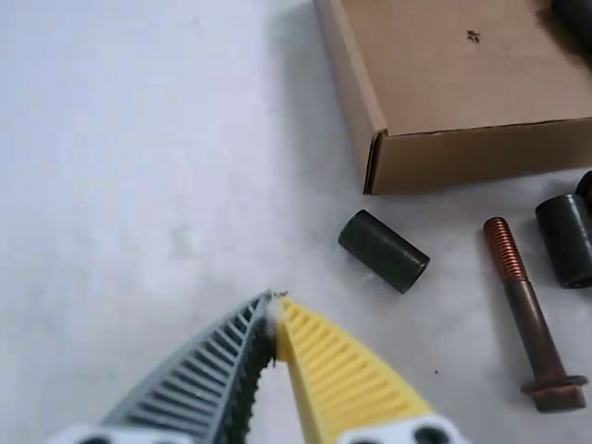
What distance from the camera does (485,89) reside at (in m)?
0.219

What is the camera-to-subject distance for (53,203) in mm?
218

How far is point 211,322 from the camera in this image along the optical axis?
17.9cm

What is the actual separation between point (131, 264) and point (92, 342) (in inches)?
1.48

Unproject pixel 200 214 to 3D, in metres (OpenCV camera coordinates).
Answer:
(-0.048, -0.004, 0.207)

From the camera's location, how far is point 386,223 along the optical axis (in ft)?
0.636

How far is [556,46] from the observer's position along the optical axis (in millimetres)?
226

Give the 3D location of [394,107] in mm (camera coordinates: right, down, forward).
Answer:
(51, -60, 219)

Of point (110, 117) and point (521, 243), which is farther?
point (110, 117)

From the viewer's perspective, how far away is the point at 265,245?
0.195 meters

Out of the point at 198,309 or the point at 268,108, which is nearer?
the point at 198,309

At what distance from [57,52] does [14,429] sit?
0.228m

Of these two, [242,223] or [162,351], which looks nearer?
[162,351]

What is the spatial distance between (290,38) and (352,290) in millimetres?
167

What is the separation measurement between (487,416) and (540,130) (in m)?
0.112

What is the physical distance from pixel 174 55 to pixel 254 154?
9.8 cm

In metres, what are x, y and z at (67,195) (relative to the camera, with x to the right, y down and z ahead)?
(-0.121, -0.014, 0.220)

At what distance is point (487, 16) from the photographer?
0.799 feet

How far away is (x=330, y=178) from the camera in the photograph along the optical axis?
209 mm

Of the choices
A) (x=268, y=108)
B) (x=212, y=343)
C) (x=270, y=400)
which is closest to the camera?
(x=212, y=343)

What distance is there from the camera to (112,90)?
10.01 inches

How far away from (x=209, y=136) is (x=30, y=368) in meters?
0.138

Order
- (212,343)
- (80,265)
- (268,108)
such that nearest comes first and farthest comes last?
(212,343)
(80,265)
(268,108)
